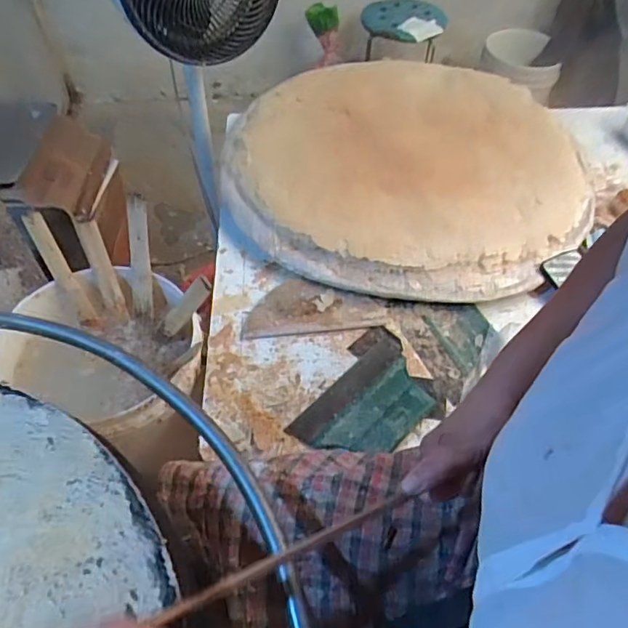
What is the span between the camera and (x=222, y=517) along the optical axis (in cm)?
56.4

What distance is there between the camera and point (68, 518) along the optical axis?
448mm

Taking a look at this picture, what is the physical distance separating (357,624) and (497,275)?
0.531 metres

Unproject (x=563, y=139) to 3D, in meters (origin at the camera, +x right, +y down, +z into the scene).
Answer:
(0.480, -0.335, 1.041)

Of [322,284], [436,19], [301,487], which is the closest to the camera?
[301,487]

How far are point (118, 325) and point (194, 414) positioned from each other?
0.389m

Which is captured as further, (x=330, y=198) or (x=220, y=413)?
(x=330, y=198)

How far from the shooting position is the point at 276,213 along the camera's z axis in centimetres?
89.6

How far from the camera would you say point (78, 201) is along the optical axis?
1.267m

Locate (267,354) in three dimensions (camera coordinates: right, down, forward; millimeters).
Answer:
(-68, 58, 785)

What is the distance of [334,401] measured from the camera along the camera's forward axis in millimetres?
730

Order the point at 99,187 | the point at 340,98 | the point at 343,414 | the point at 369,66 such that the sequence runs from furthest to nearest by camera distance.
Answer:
the point at 99,187, the point at 369,66, the point at 340,98, the point at 343,414

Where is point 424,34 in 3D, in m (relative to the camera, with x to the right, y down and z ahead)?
(0.386, -0.974, 1.887)

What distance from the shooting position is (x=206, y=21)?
0.944m

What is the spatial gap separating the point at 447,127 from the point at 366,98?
176mm

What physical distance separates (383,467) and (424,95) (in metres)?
0.819

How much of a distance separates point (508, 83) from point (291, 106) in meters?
0.453

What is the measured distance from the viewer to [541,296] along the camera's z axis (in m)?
0.845

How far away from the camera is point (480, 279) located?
83.4cm

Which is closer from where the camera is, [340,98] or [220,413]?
[220,413]

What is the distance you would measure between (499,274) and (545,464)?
0.577 meters

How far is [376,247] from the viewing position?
832mm

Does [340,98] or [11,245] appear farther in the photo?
[340,98]
